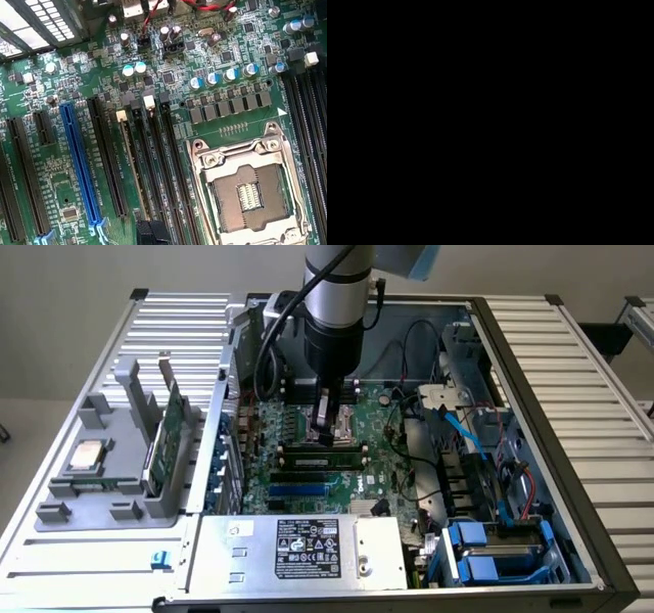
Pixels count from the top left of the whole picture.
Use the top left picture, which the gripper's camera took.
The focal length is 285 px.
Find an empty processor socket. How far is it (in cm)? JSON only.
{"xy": [250, 197], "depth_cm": 21.4}
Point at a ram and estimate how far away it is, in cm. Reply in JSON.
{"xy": [132, 168], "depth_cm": 21.2}
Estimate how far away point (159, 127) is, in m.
0.211
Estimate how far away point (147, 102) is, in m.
0.194
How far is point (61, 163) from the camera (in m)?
0.217
